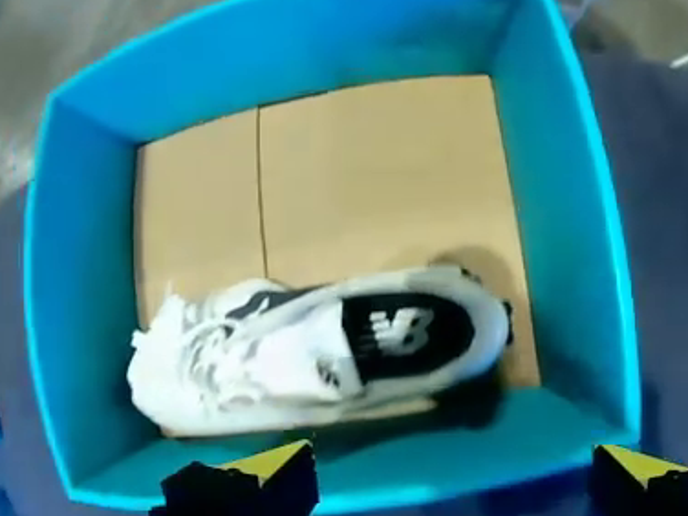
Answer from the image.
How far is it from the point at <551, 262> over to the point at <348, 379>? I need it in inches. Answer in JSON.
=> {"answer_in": 6.0}
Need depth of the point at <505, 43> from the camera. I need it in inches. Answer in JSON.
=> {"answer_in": 9.8}
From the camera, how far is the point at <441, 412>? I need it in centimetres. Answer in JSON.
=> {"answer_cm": 26.5}
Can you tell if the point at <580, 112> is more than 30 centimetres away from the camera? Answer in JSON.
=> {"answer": false}
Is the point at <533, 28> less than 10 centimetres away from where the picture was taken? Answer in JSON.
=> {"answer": false}
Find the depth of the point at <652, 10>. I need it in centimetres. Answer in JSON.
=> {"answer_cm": 102.1}
